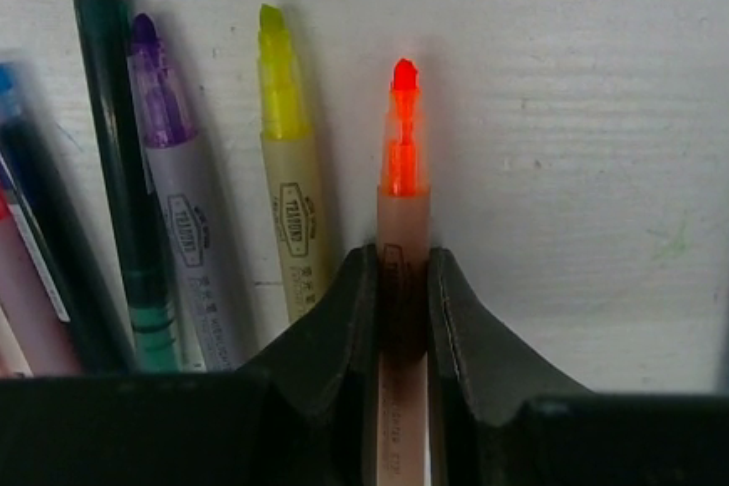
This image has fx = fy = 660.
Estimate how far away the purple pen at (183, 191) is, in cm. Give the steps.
Physical span ≈ 1.1 cm
Edge pixels: (160, 197), (215, 184)
Span in the image = √((215 - 160)² + (197 - 184)²) = 57 px
Distance from the camera = focal length × physical span / span in the image = 660 × 1.1 / 57 = 12.7 cm
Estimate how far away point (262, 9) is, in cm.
12.5
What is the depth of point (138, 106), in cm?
12.9
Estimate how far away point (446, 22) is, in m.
0.131
